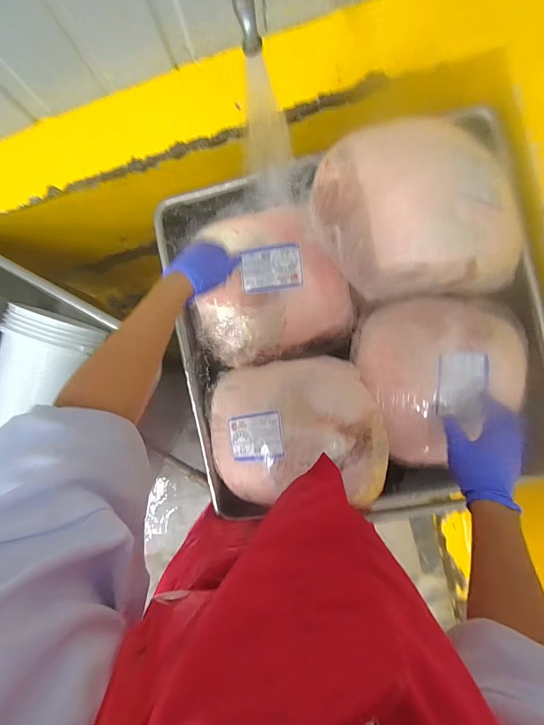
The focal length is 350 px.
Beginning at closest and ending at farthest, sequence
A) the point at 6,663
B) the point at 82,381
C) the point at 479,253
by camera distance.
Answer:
1. the point at 6,663
2. the point at 82,381
3. the point at 479,253

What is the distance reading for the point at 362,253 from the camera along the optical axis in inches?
21.55

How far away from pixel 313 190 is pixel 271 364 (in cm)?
31.8

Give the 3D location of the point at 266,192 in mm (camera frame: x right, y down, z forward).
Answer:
(-17, -322, 684)

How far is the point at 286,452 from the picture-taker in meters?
0.555

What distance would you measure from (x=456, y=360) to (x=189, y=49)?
2.365 feet

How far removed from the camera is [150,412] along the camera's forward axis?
99.9cm

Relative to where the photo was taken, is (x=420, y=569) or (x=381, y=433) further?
(x=420, y=569)

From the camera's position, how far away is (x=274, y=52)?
64.3 cm

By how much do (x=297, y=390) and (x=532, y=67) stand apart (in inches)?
25.92

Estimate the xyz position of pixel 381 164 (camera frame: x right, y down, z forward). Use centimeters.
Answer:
(14.8, -27.6, 52.1)

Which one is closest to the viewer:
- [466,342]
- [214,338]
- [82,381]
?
[82,381]

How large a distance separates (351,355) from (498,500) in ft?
1.057

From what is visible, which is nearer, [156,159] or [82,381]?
[82,381]

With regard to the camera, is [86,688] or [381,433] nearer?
[86,688]

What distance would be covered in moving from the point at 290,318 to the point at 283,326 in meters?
0.019

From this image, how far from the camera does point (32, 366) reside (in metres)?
0.995

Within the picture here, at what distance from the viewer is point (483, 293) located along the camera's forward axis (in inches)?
24.10

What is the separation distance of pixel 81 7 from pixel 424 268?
651mm

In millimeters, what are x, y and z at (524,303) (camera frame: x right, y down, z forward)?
(425, -101, 668)

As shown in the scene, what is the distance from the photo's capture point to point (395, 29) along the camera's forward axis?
2.175 feet

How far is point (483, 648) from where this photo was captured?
1.115 ft

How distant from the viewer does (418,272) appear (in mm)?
525
